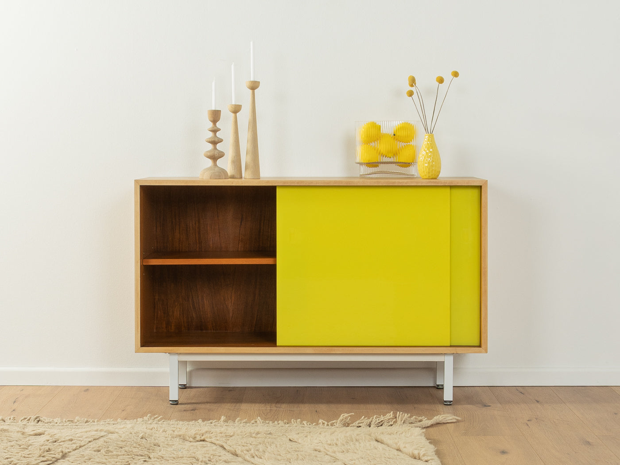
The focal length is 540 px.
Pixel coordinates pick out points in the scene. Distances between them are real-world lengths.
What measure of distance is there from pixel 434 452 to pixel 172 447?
33.7 inches

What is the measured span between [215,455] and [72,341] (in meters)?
1.05

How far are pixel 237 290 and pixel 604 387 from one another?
168 cm

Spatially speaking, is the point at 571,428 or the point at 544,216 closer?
the point at 571,428

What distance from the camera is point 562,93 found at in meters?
2.34

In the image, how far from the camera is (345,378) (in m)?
2.40

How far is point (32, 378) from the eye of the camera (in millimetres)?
2402

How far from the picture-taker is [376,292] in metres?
2.08

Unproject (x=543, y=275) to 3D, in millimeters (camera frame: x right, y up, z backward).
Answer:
(1031, -191, -2389)

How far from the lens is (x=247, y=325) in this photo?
7.89 feet

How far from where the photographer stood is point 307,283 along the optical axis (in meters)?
2.08

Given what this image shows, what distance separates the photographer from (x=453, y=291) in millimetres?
2102

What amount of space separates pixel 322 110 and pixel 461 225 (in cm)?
78

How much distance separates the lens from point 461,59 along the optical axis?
7.64 ft

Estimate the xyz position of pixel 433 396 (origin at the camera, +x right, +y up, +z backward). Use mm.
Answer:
(520, -692, -2279)

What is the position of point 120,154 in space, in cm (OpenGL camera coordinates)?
(-83, 34, -236)

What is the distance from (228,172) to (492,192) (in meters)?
1.15

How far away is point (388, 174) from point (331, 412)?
1.01 meters

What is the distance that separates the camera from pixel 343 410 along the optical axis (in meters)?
2.12

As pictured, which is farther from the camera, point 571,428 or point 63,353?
point 63,353
